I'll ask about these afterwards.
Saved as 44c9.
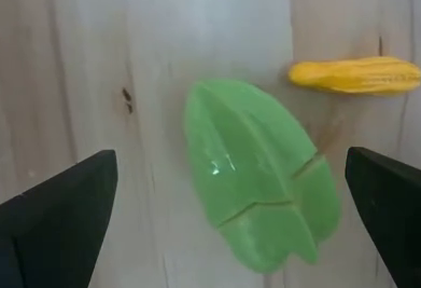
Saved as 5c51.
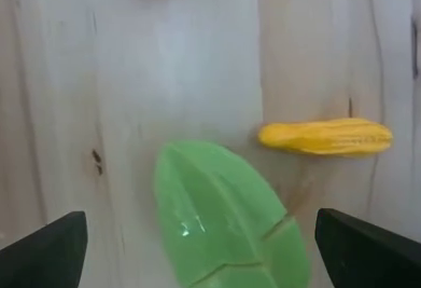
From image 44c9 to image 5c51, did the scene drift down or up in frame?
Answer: Down.
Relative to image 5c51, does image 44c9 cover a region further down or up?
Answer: Down.
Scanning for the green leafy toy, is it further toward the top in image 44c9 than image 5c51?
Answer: Yes.
